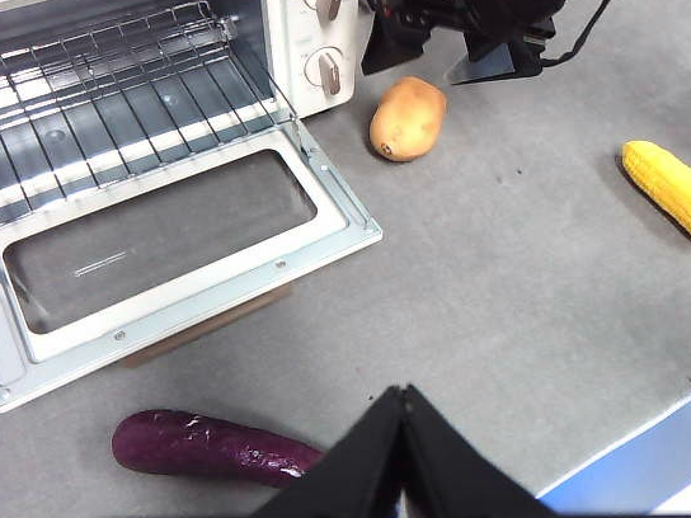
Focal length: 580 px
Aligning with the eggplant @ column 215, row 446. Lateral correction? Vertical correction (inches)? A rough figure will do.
left by 5 inches; down by 6 inches
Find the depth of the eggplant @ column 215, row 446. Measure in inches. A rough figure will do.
15 inches
